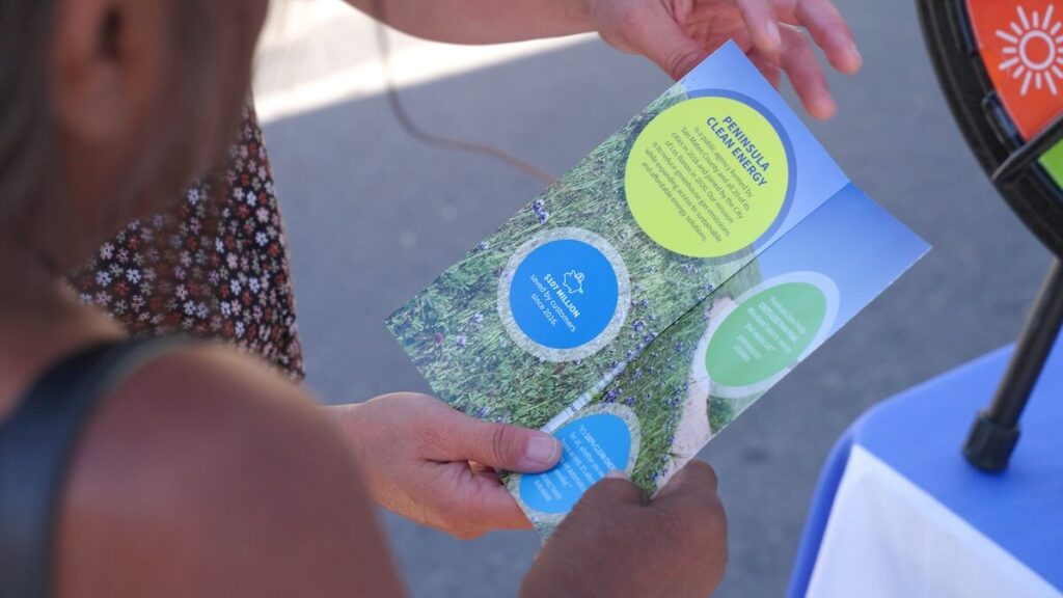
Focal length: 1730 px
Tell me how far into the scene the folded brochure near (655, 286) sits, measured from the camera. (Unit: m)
Around 0.804 meters
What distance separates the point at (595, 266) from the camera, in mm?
Around 808 millimeters
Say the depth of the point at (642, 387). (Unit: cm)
Around 79.4 centimeters
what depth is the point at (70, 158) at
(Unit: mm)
Around 598 millimeters
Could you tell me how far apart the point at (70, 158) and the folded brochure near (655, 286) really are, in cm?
Around 30.2 centimeters
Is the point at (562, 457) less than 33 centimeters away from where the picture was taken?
No
